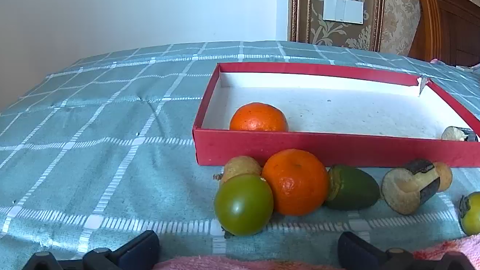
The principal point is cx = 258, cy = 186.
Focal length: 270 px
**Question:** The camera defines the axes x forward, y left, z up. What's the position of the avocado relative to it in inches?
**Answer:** (6.6, -2.6, -0.5)

